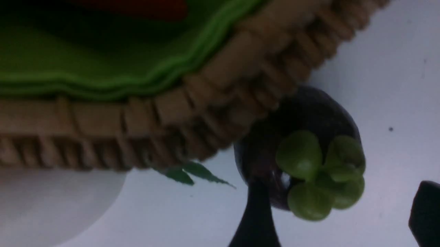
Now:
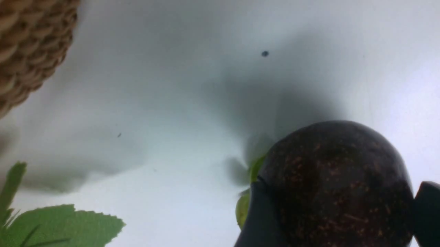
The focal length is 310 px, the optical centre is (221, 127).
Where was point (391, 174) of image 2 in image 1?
on the gripper
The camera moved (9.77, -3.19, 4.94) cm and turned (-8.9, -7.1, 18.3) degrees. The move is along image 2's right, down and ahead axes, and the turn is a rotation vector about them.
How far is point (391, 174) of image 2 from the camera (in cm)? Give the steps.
In image 1: it moves with the camera, so can't triangulate
Depth ≈ 10.5 cm
